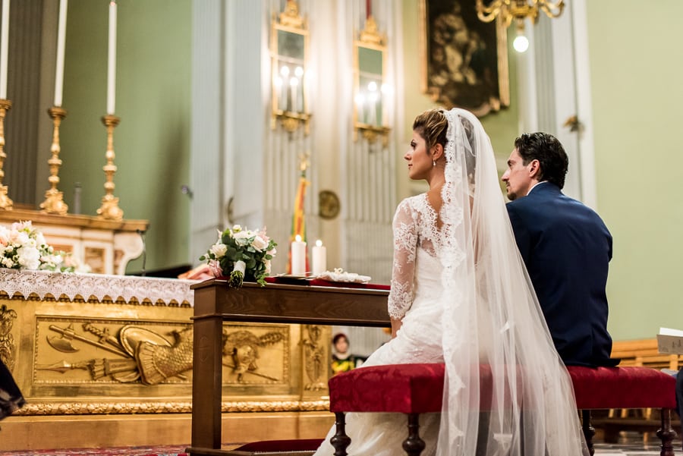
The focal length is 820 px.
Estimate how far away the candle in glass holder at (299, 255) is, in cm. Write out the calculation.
Opposite edges: (298, 234), (298, 275)
Actual size ≈ 25.2 cm
Apparent size = 275 - 234 = 41 px
Depth = focal length * actual size / apparent size = 820 * 25.2 / 41 = 504.0 cm
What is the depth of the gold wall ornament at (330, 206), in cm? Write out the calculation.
Opposite edges: (329, 189), (329, 220)
Actual size ≈ 37.6 cm
Apparent size = 220 - 189 = 31 px
Depth = focal length * actual size / apparent size = 820 * 37.6 / 31 = 994.6 cm
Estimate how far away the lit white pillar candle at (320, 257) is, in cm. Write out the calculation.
Opposite edges: (318, 239), (318, 274)
Actual size ≈ 21.6 cm
Apparent size = 274 - 239 = 35 px
Depth = focal length * actual size / apparent size = 820 * 21.6 / 35 = 506.1 cm
